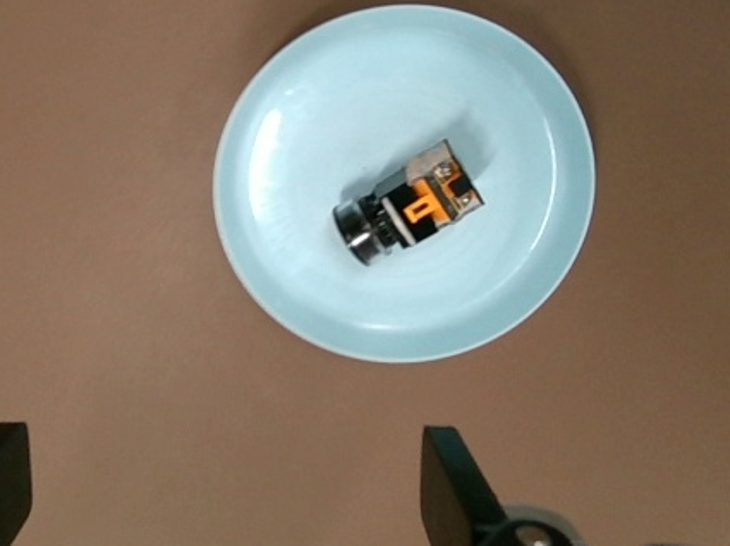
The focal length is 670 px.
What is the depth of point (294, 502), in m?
0.42
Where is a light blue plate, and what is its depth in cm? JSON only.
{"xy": [383, 83], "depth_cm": 32.6}
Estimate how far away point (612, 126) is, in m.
0.32
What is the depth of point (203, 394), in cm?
40.0
